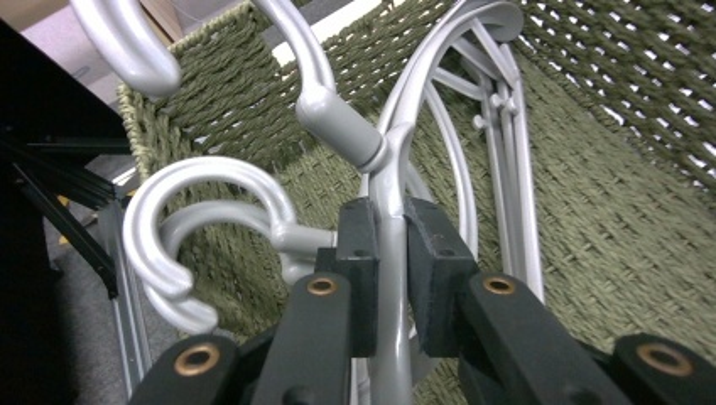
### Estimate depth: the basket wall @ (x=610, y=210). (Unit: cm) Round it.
22

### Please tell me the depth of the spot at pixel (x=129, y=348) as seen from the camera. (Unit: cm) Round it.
94

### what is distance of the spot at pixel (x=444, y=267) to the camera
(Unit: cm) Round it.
8

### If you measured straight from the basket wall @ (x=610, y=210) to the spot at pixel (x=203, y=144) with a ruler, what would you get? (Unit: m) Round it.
0.26

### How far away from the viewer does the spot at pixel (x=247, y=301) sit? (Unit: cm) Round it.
19

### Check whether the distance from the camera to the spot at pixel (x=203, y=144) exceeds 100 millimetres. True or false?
true

